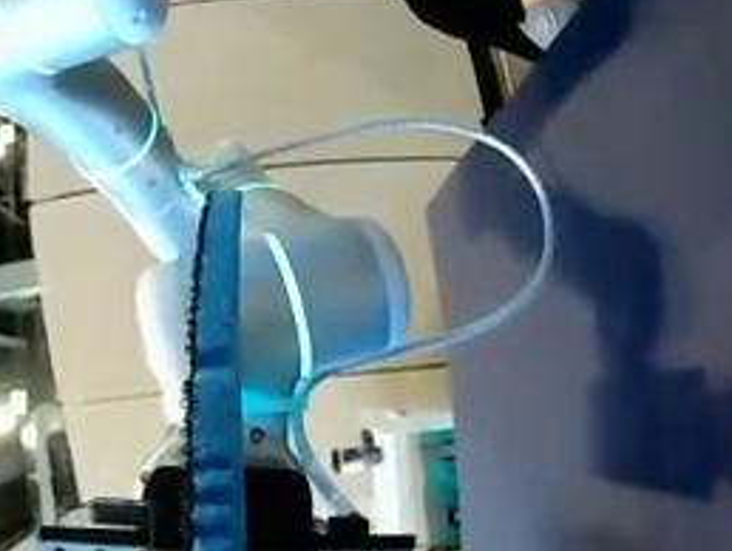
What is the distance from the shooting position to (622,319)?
520mm

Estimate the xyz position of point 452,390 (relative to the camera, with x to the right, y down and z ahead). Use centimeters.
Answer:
(15.3, 19.5, 103.2)

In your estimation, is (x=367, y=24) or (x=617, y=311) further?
(x=367, y=24)

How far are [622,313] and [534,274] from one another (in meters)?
0.18

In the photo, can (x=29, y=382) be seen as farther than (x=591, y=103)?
Yes

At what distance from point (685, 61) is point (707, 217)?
0.392 ft

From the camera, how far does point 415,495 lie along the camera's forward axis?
186.5cm

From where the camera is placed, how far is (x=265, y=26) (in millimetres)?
2281

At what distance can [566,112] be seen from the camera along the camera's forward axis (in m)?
0.59

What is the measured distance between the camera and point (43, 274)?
2031mm

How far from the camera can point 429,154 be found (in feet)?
7.70

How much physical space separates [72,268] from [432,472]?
1.50 metres

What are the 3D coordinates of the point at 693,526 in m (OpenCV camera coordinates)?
(0.272, 0.178, 0.401)

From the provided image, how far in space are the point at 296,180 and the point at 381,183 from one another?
0.32 metres

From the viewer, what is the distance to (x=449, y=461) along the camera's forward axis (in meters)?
1.93

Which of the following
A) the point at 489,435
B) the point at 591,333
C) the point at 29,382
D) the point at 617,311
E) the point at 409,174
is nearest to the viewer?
the point at 617,311

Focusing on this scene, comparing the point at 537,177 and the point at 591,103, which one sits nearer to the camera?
the point at 591,103

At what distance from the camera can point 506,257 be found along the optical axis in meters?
0.78

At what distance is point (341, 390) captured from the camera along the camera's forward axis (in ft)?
7.52

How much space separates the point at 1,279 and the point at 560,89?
663.5 centimetres

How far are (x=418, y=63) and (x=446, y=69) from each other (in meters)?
0.12

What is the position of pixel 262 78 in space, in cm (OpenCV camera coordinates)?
(-37.0, -78.8, 225.4)

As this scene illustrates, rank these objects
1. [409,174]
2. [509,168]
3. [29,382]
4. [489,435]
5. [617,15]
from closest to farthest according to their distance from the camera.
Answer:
[617,15] < [509,168] < [489,435] < [409,174] < [29,382]
